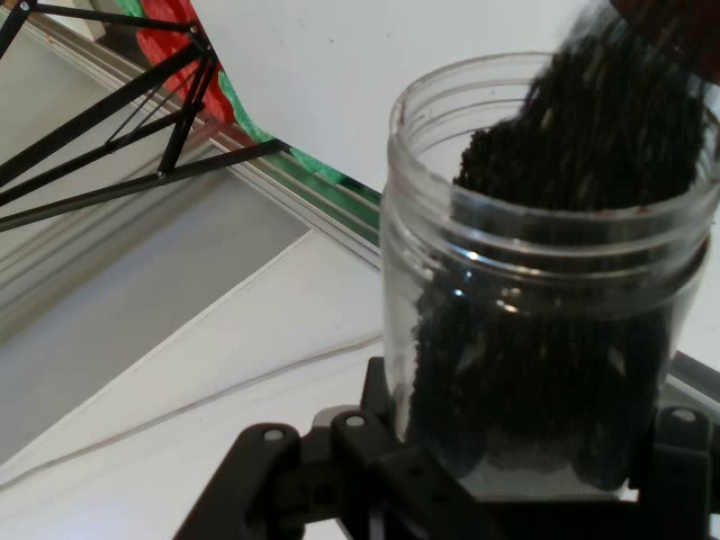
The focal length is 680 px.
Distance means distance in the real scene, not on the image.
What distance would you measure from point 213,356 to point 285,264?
0.164 metres

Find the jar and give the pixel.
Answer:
(540,303)

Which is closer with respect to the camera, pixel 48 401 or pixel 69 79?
pixel 48 401

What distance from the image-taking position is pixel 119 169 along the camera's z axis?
3.839 ft

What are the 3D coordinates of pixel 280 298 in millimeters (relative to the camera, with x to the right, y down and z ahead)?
(-105, 38, 894)

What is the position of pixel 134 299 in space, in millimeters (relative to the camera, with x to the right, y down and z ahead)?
(-320, 42, 967)

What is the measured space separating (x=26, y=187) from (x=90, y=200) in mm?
177

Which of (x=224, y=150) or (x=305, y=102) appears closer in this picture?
(x=305, y=102)

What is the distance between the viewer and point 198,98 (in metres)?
0.878

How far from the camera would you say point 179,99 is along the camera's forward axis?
3.811 feet

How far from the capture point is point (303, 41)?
57.5 cm

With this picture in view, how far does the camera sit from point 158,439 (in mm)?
782

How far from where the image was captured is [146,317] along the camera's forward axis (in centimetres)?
93.4

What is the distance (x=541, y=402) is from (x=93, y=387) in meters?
0.833

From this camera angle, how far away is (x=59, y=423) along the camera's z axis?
2.752ft

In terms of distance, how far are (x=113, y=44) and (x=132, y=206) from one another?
0.493 meters

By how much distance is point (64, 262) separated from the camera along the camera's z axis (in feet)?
3.494
